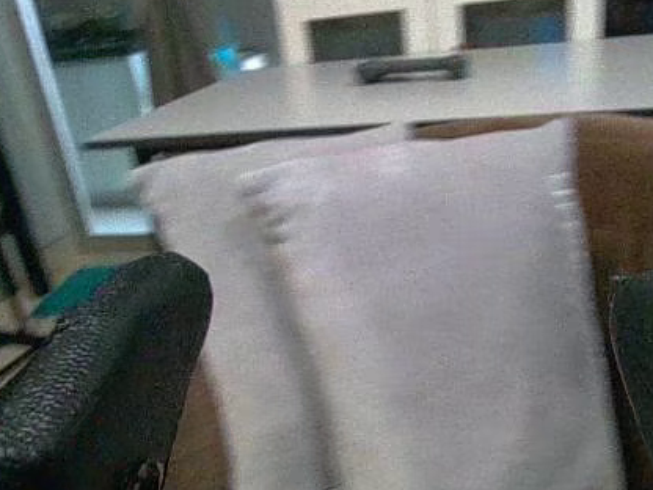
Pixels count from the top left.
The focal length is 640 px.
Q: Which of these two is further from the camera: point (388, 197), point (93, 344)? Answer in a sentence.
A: Of point (388, 197) and point (93, 344), the camera is farther from point (388, 197).
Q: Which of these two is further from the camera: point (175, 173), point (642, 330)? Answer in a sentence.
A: Of point (175, 173) and point (642, 330), the camera is farther from point (175, 173).
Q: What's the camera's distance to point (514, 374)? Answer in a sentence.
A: In this image, the depth of point (514, 374) is roughly 45.6 cm.
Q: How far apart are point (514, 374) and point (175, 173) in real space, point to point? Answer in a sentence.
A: Measured point to point, point (514, 374) and point (175, 173) are 32.4 cm apart.
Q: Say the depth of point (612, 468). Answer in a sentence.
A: Point (612, 468) lies at roughly 50.9 cm from the camera.
